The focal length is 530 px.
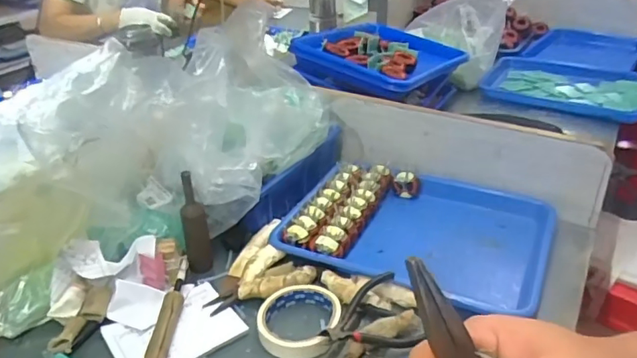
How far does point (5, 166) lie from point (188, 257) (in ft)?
0.91

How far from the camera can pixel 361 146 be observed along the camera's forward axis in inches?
34.94

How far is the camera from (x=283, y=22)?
5.599 feet

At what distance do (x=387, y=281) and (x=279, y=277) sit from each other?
12.7 centimetres

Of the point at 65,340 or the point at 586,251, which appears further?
the point at 586,251

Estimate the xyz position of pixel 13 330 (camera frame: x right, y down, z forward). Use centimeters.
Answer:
(-33.6, 16.6, 58.0)

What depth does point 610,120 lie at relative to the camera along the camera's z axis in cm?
104.5

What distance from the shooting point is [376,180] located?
79.5 centimetres

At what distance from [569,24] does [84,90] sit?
1345 millimetres

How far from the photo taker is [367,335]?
545mm

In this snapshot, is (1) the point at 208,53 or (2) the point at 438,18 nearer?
(1) the point at 208,53

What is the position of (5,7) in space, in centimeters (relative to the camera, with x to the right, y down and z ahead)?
(-135.3, -74.1, 227.9)

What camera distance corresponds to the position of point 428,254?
0.69 meters

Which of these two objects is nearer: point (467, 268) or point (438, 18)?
point (467, 268)

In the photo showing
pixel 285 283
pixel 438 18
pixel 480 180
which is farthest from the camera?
pixel 438 18

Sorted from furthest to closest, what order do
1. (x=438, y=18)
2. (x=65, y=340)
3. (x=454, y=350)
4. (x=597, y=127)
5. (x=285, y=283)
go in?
(x=438, y=18), (x=597, y=127), (x=285, y=283), (x=65, y=340), (x=454, y=350)

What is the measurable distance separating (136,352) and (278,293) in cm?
16.3

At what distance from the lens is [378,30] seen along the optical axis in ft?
3.78

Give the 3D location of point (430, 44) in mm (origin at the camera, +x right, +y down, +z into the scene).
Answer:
(241, -289, 1132)

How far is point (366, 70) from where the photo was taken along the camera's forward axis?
90.4cm

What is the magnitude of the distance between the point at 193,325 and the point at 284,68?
1.503 ft

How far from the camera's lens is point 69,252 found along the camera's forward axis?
0.60 metres

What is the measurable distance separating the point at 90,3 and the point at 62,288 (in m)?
1.16
